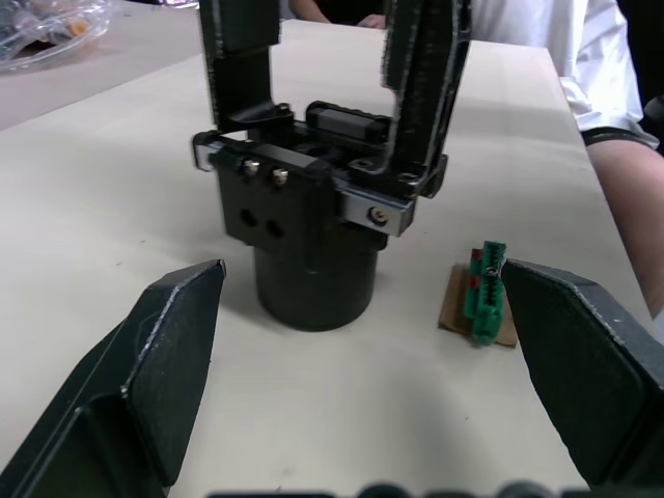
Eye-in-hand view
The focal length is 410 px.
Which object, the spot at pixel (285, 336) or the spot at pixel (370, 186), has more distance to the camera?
the spot at pixel (285, 336)
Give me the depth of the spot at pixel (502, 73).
45.6cm
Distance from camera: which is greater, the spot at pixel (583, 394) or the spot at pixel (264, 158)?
the spot at pixel (264, 158)
